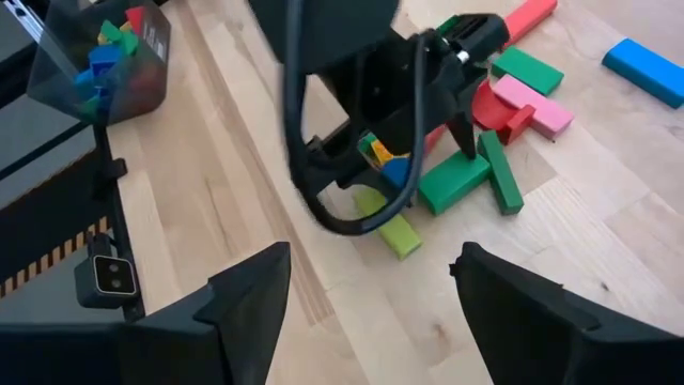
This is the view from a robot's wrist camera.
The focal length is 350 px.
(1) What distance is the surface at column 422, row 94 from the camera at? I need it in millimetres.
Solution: 190 millimeters.
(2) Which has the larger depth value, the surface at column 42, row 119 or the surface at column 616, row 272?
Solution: The surface at column 42, row 119.
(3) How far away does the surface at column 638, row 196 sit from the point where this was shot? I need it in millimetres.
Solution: 283 millimeters.
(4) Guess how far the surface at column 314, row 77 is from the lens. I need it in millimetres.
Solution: 422 millimeters.
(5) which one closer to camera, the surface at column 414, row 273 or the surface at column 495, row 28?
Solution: The surface at column 495, row 28.
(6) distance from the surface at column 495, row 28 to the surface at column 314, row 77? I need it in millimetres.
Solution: 239 millimeters.
